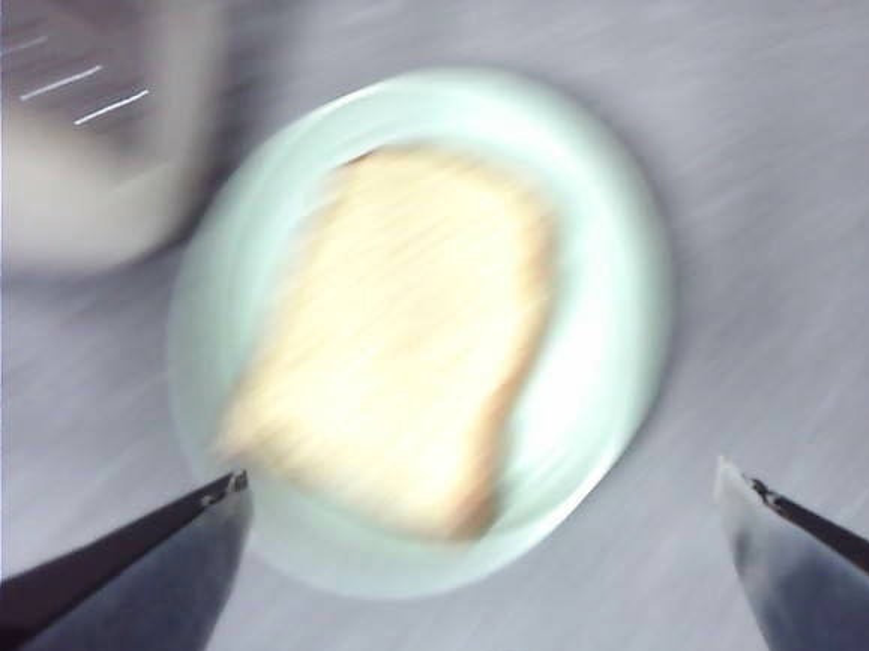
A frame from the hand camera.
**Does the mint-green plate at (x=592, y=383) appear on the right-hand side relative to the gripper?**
Yes

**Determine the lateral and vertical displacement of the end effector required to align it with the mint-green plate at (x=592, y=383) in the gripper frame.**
It's 38 mm to the right and 28 mm down.

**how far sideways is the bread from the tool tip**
44 mm to the left, approximately.

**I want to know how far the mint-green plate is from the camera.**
Around 253 mm.

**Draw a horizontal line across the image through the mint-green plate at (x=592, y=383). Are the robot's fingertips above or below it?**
In the image, the robot's fingertips are below the mint-green plate at (x=592, y=383).

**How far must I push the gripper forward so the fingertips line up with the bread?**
Estimated 125 mm.

